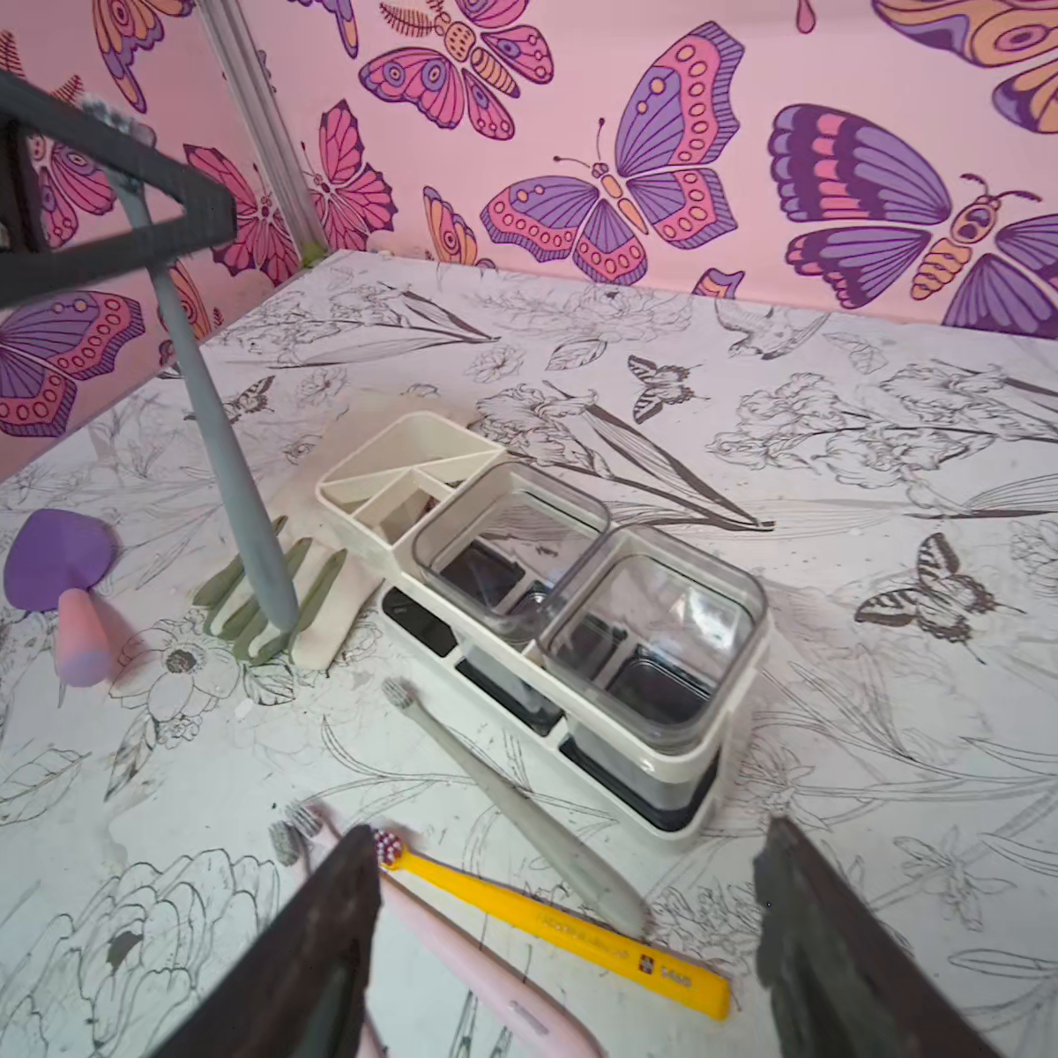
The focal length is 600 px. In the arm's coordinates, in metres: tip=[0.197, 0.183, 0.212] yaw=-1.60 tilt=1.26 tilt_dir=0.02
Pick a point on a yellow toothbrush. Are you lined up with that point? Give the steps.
Yellow toothbrush: pixel (667, 975)
Where the gripper would land if lowered straight down: (646, 1048)
Error right in the picture ~ 0.011 m
Error up in the picture ~ 0.020 m
Picture right, in the arm's axes = (cos(yaw), sin(yaw)) = (cos(-1.60), sin(-1.60)) = (-0.029, -1.000)
Picture up, in the arm's axes = (-sin(yaw), cos(yaw)) = (1.000, -0.029)
Move = error right * picture right + error up * picture up = 0.011 * (-0.029, -1.000) + 0.020 * (1.000, -0.029) = (0.020, -0.012) m
New position = tip + move = (0.197, 0.183) + (0.020, -0.012) = (0.217, 0.171) m
Distance to move = sqrt(0.020**2 + (-0.012)**2) = 0.023 m
Lined up (within 0.02 m)? 0.023 >= 0.02, so no
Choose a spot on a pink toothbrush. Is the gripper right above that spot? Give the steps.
Pink toothbrush: pixel (509, 997)
Where the gripper would land if lowered straight down: (646, 1048)
Error right in the picture ~ -0.055 m
Error up in the picture ~ 0.015 m
Picture right, in the arm's axes = (cos(yaw), sin(yaw)) = (cos(-1.60), sin(-1.60)) = (-0.029, -1.000)
Picture up, in the arm's axes = (-sin(yaw), cos(yaw)) = (1.000, -0.029)
Move = error right * picture right + error up * picture up = -0.055 * (-0.029, -1.000) + 0.015 * (1.000, -0.029) = (0.017, 0.055) m
New position = tip + move = (0.197, 0.183) + (0.017, 0.055) = (0.214, 0.238) m
Distance to move = sqrt(0.017**2 + 0.055**2) = 0.058 m
Lined up (within 0.02 m)? 0.058 >= 0.02, so no
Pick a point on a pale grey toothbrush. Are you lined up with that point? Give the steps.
Pale grey toothbrush: pixel (603, 890)
Where the gripper would land if lowered straight down: (646, 1048)
Error right in the picture ~ -0.014 m
Error up in the picture ~ 0.051 m
Picture right, in the arm's axes = (cos(yaw), sin(yaw)) = (cos(-1.60), sin(-1.60)) = (-0.029, -1.000)
Picture up, in the arm's axes = (-sin(yaw), cos(yaw)) = (1.000, -0.029)
Move = error right * picture right + error up * picture up = -0.014 * (-0.029, -1.000) + 0.051 * (1.000, -0.029) = (0.051, 0.013) m
New position = tip + move = (0.197, 0.183) + (0.051, 0.013) = (0.248, 0.196) m
Distance to move = sqrt(0.051**2 + 0.013**2) = 0.053 m
Lined up (within 0.02 m)? 0.053 >= 0.02, so no
